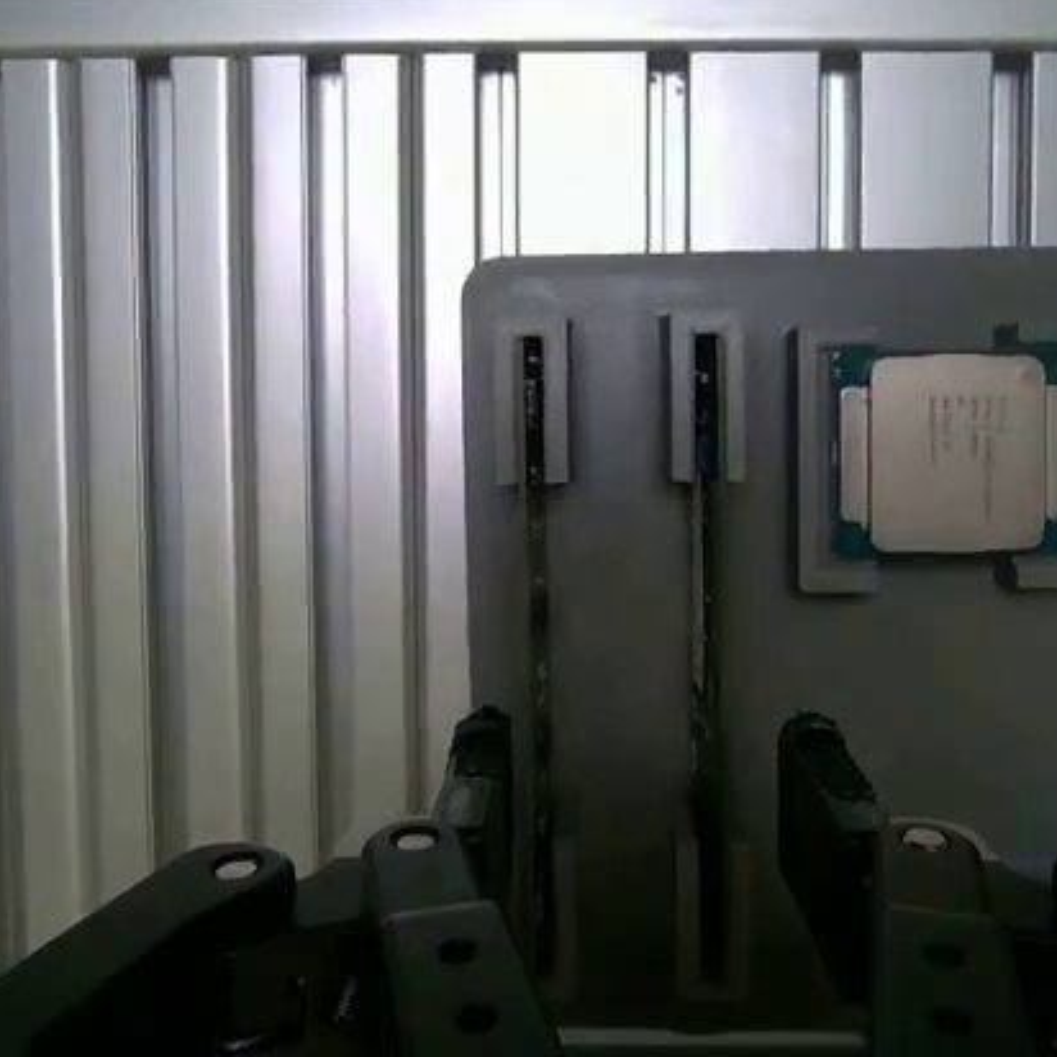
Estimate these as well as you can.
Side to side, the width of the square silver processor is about 0.04 metres.
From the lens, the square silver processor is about 0.21 metres away.
